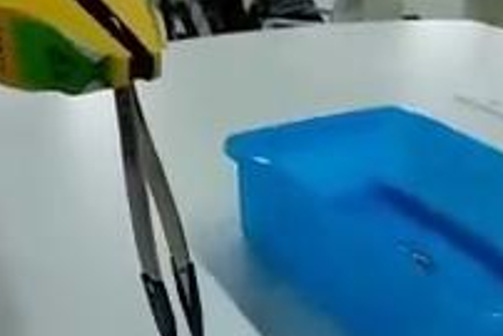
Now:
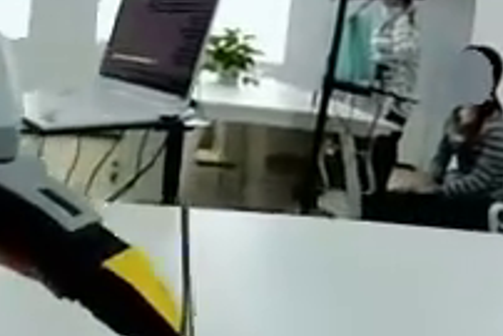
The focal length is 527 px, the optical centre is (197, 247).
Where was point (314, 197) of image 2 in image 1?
hidden
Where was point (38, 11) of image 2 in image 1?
out of view
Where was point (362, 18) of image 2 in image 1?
out of view
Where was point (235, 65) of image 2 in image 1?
out of view
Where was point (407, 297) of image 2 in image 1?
[298, 68]
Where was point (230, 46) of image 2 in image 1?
out of view
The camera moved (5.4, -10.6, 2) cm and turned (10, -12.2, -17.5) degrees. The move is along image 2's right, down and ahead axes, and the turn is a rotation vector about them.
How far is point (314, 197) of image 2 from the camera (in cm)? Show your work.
Match in image 1: hidden, so can't triangulate
Estimated depth ≈ 239.0 cm
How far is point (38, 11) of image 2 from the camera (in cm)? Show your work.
Match in image 1: out of view, so can't triangulate
Estimated depth ≈ 400.0 cm
